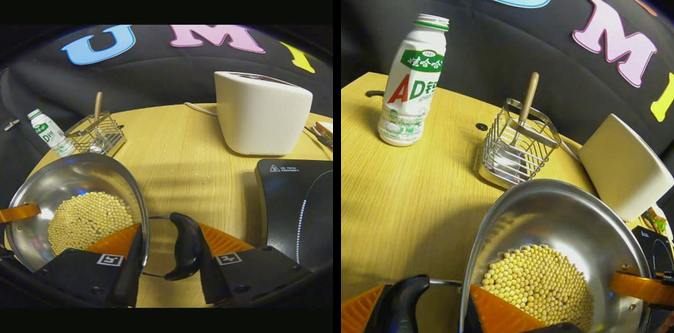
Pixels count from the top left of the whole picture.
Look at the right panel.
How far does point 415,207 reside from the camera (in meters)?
0.202

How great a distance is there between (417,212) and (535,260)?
0.480 ft

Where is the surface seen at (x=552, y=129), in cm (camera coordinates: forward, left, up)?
(30.2, -6.7, 5.8)

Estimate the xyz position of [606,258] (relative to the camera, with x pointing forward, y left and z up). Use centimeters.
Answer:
(26.1, -15.5, -13.3)

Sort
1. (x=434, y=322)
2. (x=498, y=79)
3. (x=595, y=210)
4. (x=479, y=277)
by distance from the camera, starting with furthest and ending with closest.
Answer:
1. (x=498, y=79)
2. (x=595, y=210)
3. (x=479, y=277)
4. (x=434, y=322)

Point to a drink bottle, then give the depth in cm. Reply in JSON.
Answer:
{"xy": [412, 81], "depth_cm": 19.9}

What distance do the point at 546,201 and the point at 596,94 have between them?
630mm

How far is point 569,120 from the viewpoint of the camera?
0.753 m

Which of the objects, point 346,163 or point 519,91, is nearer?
point 346,163

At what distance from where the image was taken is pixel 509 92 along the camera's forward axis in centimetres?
63.1

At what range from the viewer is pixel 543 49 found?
551 mm

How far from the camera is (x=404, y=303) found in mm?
87

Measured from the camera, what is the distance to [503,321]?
85 mm

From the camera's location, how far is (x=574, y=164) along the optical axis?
526 millimetres

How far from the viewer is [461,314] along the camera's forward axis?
0.285ft

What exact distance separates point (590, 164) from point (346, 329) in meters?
0.550

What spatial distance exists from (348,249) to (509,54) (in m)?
0.625

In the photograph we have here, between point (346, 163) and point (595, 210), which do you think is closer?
point (346, 163)
